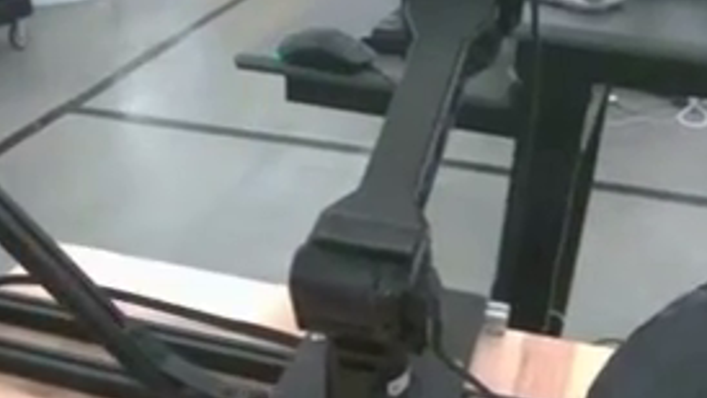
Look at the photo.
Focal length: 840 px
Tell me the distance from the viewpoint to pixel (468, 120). About 100.5 cm
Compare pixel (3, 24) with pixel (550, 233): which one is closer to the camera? Pixel (550, 233)
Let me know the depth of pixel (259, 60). About 107.1 cm
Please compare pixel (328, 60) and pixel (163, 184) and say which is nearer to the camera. Pixel (328, 60)
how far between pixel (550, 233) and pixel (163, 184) About 186.5 cm
